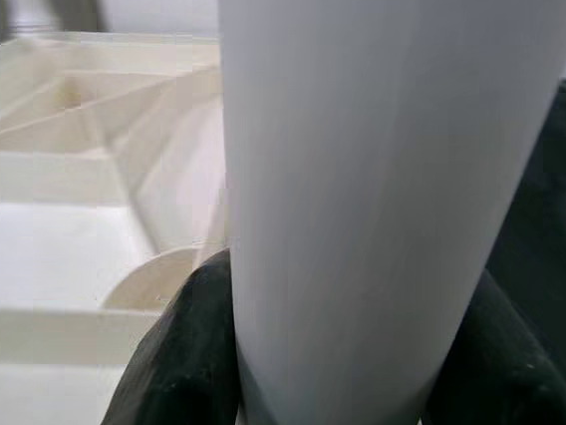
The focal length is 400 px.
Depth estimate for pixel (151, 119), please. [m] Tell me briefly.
About 0.336m from the camera.
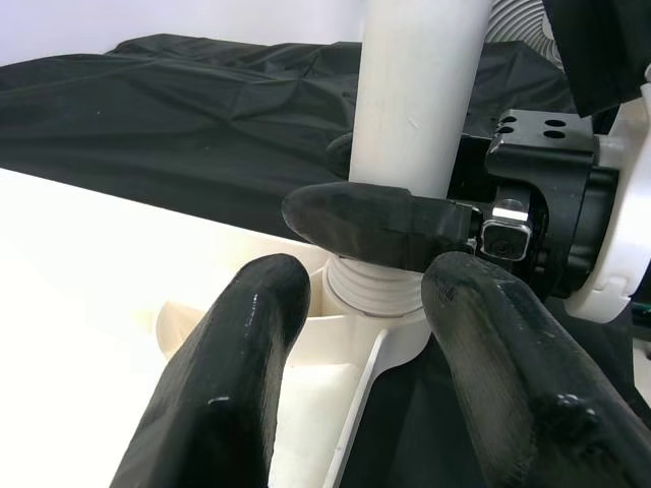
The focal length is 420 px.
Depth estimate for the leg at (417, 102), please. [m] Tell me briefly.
About 0.120m from the camera.
